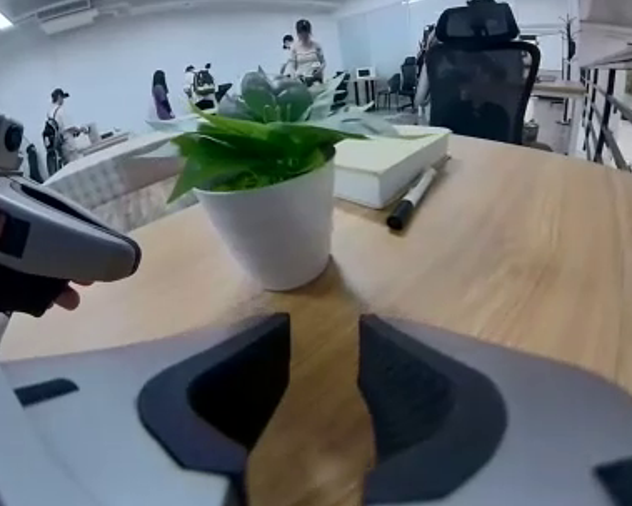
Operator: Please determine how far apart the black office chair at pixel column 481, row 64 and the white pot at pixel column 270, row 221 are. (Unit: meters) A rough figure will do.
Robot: A straight line from the black office chair at pixel column 481, row 64 to the white pot at pixel column 270, row 221 would be 1.20m long.
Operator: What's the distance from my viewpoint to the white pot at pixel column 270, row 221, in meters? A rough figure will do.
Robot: From the viewpoint of this photo, the white pot at pixel column 270, row 221 is 0.15m away.
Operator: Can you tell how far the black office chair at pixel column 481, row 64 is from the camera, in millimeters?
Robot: From where the picture was taken, the black office chair at pixel column 481, row 64 is about 734mm away.
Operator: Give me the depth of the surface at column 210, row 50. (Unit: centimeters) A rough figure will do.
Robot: The surface at column 210, row 50 lies at roughly 368cm from the camera.
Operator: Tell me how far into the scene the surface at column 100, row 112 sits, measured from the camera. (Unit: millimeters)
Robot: From the lens, the surface at column 100, row 112 is about 3219mm away.
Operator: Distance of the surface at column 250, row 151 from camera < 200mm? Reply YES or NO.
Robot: YES
